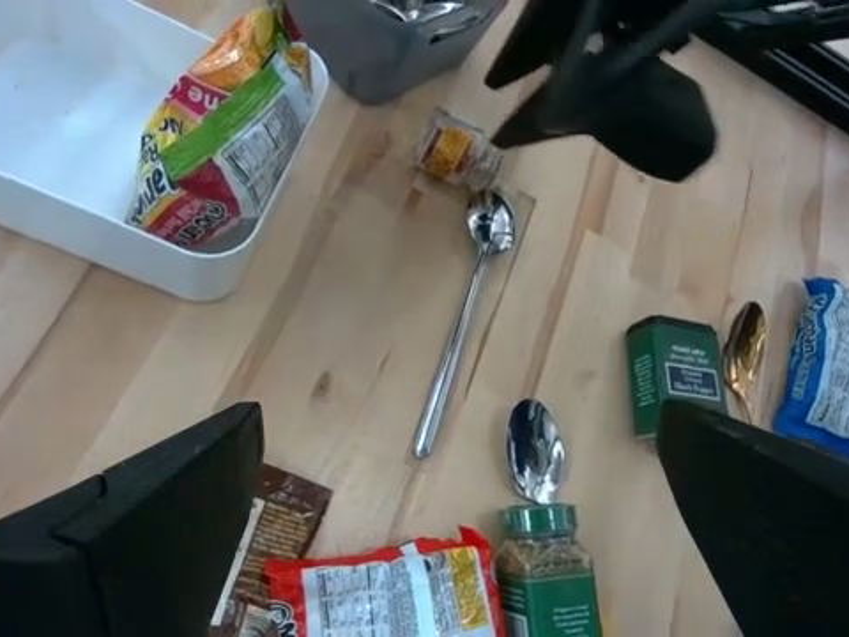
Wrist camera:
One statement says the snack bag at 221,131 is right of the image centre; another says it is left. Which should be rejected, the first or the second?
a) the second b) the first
b
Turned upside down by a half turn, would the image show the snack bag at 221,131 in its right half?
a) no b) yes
b
